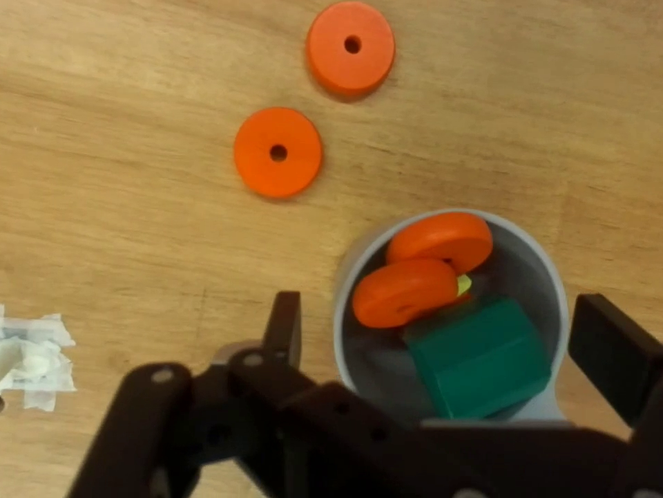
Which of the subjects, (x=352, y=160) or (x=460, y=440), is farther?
(x=352, y=160)

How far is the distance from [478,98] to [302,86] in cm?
7.9

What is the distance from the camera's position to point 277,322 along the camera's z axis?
134mm

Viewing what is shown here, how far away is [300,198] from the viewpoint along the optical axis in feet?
0.738

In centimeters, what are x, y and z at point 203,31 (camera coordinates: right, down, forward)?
(-5.3, -9.0, 21.1)

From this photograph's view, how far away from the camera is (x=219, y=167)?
8.62 inches

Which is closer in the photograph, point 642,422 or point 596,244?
point 642,422

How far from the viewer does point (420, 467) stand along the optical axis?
0.074m

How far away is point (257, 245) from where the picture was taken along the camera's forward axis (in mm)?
226

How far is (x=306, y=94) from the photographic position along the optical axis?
21.9 centimetres

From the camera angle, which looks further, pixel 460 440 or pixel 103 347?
pixel 103 347

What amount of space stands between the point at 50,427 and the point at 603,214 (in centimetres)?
27.4

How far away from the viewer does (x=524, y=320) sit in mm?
181

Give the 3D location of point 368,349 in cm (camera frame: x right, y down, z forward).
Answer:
(1.6, 4.4, 22.0)

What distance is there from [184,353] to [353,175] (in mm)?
110

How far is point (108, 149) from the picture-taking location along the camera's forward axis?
0.213 metres

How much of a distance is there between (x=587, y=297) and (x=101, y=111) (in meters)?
0.195

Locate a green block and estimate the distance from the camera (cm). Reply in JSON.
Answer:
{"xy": [483, 363], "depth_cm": 17.8}
